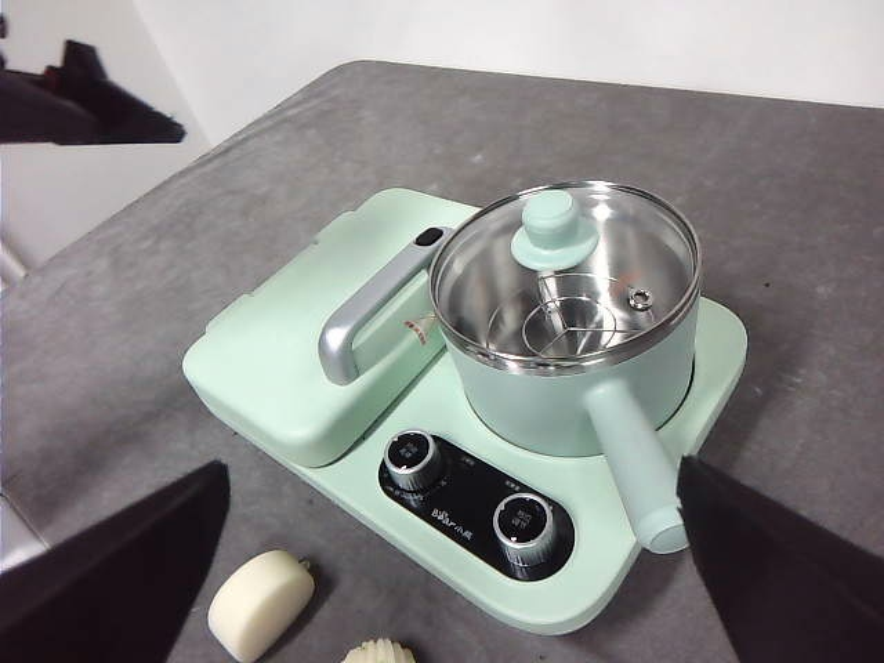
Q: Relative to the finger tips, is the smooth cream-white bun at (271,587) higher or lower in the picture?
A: Lower
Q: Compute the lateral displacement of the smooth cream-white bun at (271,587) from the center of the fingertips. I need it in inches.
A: Left 4.4in
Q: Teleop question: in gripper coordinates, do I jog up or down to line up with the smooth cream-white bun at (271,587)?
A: Down
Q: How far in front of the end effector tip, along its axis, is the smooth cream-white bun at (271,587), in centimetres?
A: 19.6cm
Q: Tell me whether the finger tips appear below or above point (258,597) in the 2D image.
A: Above
